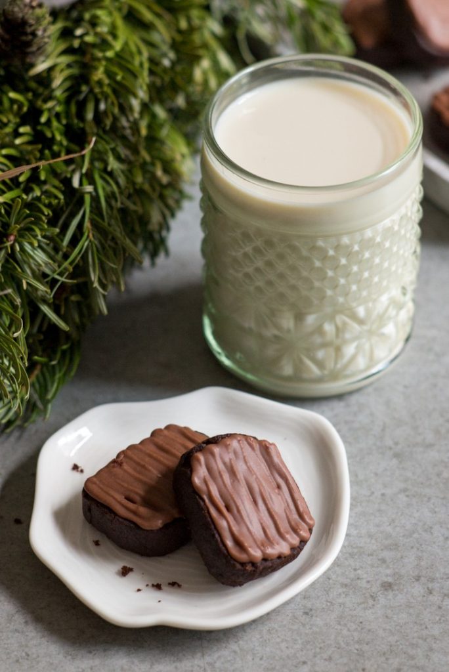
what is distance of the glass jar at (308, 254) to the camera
About 0.446 meters.
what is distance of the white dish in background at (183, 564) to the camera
About 0.432 meters.
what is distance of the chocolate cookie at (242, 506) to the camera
About 0.414 meters.
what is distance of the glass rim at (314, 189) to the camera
About 0.429 meters.
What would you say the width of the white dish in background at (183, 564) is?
Around 0.112 meters across.
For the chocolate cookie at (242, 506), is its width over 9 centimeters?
No
